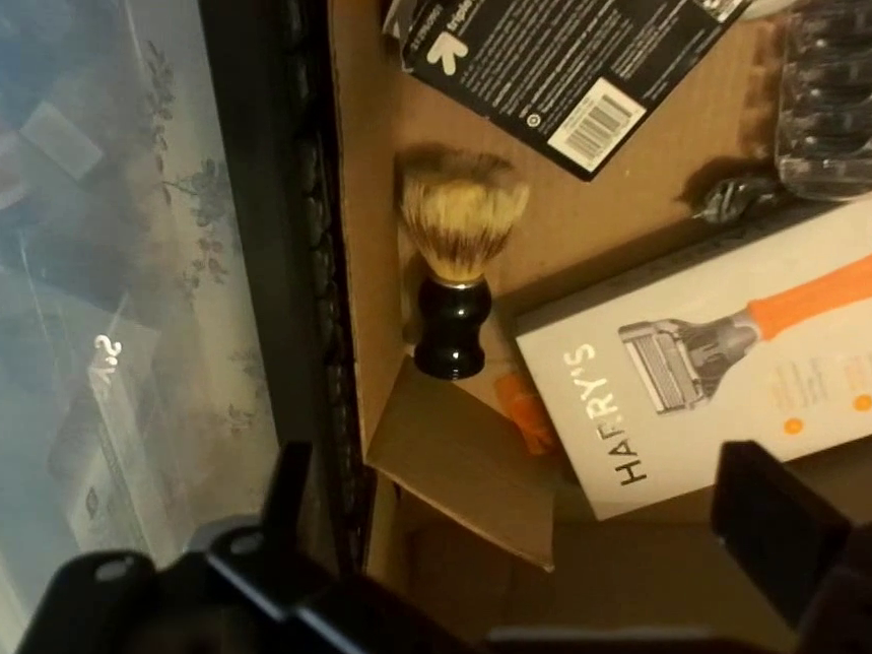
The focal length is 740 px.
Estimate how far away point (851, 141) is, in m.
0.302
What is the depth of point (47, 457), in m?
0.213
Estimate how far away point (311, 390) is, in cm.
28.0
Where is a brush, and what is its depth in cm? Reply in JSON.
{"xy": [465, 191], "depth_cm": 32.4}
